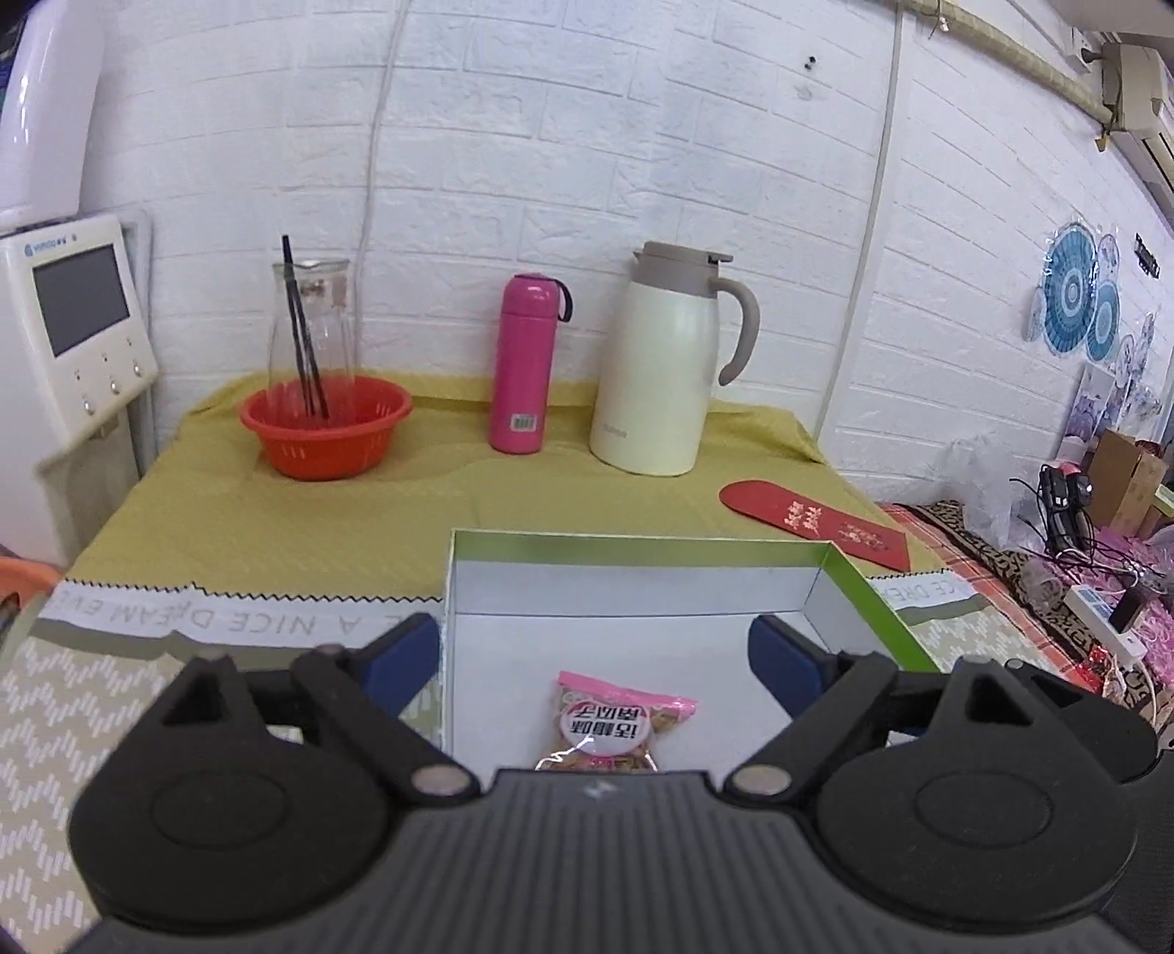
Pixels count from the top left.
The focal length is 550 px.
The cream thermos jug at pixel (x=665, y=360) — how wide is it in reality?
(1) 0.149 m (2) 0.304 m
(1) 0.149 m
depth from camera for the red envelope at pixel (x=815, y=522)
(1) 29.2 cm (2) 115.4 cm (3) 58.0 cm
(3) 58.0 cm
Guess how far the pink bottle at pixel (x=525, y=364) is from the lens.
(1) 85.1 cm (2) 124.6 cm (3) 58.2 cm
(3) 58.2 cm
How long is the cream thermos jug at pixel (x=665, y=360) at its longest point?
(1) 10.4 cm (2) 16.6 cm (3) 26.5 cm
(3) 26.5 cm
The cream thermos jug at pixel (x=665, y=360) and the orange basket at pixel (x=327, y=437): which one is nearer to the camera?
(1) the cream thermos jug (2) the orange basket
(2) the orange basket
